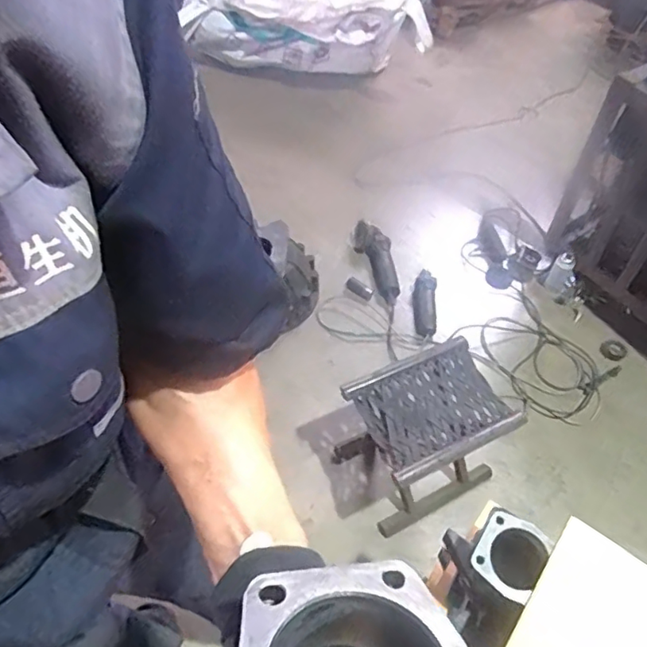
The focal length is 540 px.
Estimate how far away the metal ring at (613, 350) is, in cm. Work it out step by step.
Edge pixels: (599, 350), (628, 350)
Actual span ~ 9.1 cm
Span in pixels = 628 - 599 = 29 px
Depth = focal length * actual span / span in pixels = 540 * 9.1 / 29 = 169.4 cm
